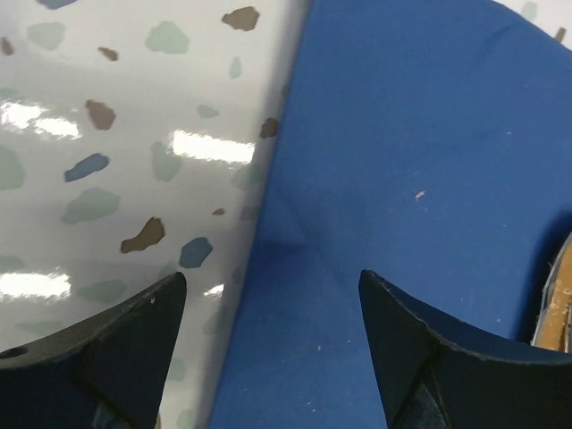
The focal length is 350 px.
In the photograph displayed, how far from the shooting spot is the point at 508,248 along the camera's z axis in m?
0.23

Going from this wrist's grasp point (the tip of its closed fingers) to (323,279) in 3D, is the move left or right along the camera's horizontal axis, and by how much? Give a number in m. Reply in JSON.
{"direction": "right", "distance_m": 0.024}

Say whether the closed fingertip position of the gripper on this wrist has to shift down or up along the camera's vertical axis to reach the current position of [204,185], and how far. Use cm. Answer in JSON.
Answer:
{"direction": "up", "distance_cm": 3.8}

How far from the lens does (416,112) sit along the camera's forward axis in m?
0.18

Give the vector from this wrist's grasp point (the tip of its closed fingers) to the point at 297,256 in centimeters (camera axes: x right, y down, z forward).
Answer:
(1.1, -0.6, 1.9)

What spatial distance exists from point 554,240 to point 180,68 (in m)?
0.28

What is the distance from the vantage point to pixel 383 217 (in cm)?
18.4

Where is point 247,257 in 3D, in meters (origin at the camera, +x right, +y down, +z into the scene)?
(-0.020, 0.019, 0.159)

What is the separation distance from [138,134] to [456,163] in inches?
6.49

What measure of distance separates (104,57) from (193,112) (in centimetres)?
3.4

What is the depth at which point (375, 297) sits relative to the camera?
12.1 cm

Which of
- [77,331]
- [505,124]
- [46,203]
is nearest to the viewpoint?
[77,331]

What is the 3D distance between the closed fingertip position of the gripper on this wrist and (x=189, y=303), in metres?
0.04

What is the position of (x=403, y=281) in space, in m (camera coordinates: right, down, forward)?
(0.064, 0.037, 0.200)

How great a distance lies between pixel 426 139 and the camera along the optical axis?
0.605 feet

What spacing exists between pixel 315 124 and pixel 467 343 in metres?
0.11

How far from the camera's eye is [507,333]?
0.26 meters

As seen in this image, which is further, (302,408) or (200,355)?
(302,408)

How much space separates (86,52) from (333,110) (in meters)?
0.10

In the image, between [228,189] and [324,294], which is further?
[324,294]

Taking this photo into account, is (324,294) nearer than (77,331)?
No

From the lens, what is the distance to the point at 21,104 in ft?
0.37

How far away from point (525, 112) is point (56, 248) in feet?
0.84

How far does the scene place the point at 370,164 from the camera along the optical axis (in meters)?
0.17

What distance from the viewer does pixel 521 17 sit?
0.19 m

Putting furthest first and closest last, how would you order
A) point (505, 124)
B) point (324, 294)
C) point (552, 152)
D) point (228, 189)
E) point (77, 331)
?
point (552, 152) > point (505, 124) > point (324, 294) > point (228, 189) > point (77, 331)

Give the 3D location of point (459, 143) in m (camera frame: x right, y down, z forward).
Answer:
(0.094, -0.042, 0.195)
